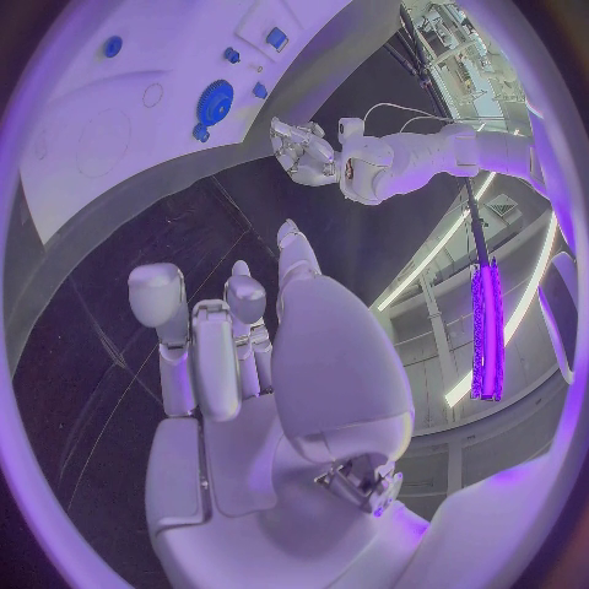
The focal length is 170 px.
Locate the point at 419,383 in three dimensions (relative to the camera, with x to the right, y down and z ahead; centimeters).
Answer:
(209.2, 115.6, 204.2)

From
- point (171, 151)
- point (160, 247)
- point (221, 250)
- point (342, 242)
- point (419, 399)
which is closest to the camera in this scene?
point (171, 151)

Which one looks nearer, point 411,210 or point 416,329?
point 411,210

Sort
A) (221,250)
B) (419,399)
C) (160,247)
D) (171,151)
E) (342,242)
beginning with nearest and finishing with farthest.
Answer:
(171,151)
(160,247)
(221,250)
(342,242)
(419,399)

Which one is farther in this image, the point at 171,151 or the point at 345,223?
the point at 345,223

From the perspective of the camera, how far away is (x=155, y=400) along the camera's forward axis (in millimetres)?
451

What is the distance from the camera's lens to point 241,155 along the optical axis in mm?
378

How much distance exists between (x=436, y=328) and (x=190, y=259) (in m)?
2.792

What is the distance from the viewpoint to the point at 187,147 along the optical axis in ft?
0.637

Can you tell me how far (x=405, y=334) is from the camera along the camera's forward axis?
2.423 metres

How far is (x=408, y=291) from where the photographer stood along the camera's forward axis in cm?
248.1

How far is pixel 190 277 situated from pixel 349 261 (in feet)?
3.265

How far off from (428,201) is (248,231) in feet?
4.363

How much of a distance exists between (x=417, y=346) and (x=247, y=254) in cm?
291.3

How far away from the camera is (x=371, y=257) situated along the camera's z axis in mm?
1111

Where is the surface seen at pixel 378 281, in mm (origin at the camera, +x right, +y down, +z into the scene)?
(706, -80, 1201)

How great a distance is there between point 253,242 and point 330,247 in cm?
50.7

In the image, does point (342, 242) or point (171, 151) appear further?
point (342, 242)

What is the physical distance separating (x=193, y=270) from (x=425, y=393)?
3139 mm

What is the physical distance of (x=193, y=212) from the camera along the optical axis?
2.359 feet

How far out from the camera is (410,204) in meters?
0.930

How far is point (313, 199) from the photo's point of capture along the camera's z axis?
3.060ft

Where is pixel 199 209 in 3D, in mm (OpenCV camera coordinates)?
(-468, -354, 743)
